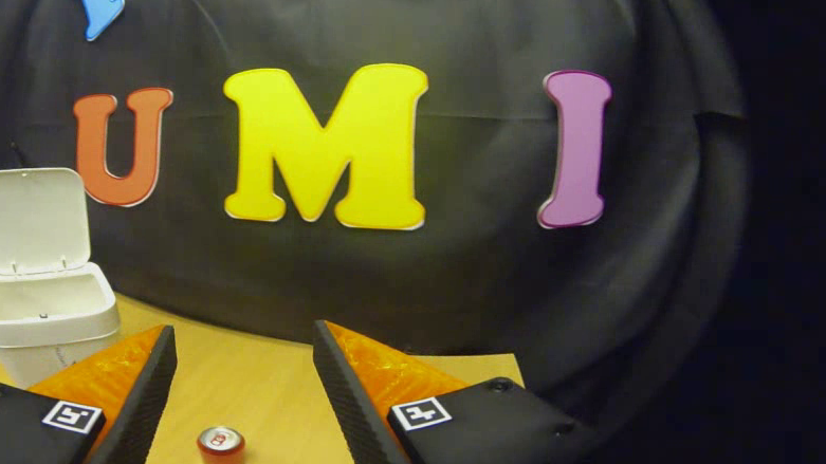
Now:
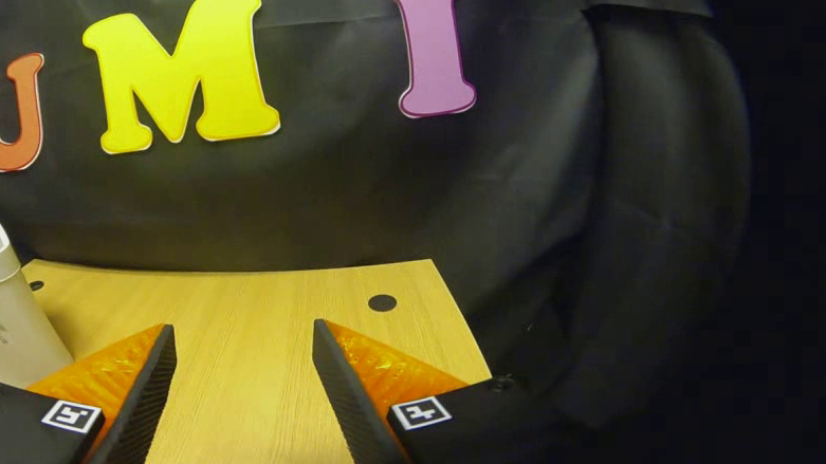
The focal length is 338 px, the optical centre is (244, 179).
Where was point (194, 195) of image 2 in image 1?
[314, 274]
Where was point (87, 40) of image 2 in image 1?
[229, 90]
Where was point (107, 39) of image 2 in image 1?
[252, 94]
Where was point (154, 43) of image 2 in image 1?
[306, 110]
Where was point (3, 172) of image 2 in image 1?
[104, 204]
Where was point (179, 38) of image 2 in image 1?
[334, 111]
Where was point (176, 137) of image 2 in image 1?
[311, 216]
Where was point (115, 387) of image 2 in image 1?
on the gripper
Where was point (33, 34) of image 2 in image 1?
[162, 66]
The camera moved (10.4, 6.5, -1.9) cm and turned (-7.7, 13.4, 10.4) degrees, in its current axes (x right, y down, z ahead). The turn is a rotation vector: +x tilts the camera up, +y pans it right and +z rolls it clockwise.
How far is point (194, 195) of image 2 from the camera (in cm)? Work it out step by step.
Same point in image 1: (314, 274)
Lens distortion: too large to triangulate
Estimated depth ≈ 61.9 cm
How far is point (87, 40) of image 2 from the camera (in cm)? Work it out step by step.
Same point in image 1: (229, 90)
Lens distortion: too large to triangulate
Estimated depth ≈ 55.6 cm
